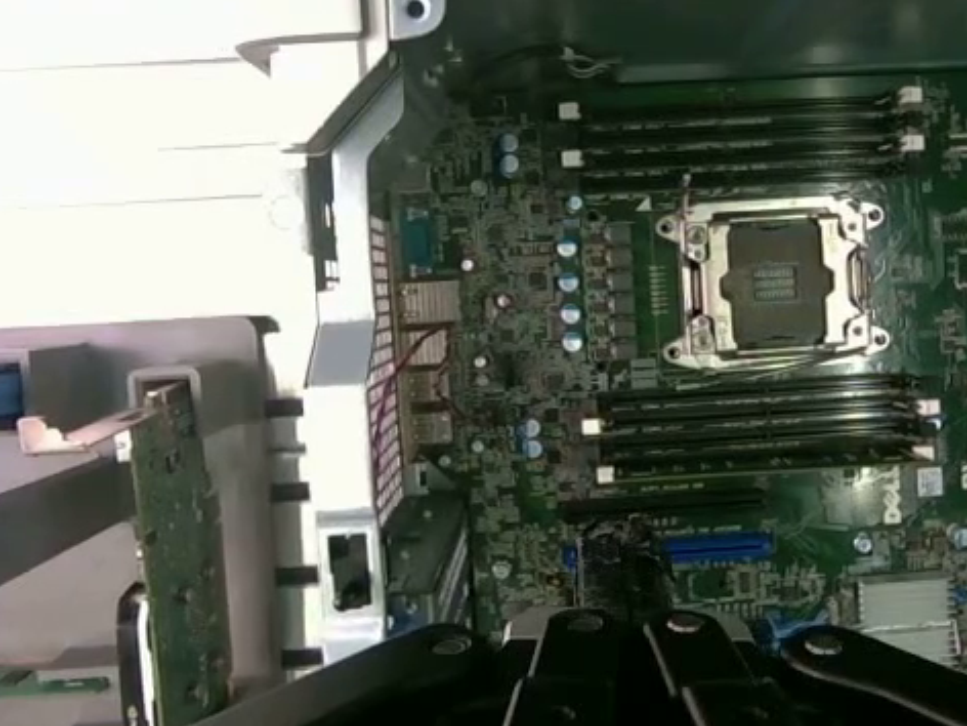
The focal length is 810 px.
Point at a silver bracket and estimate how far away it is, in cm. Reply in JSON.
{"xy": [82, 433], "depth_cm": 26.7}
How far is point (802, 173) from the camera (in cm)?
35.7
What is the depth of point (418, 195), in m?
0.352
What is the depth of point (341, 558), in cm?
21.0
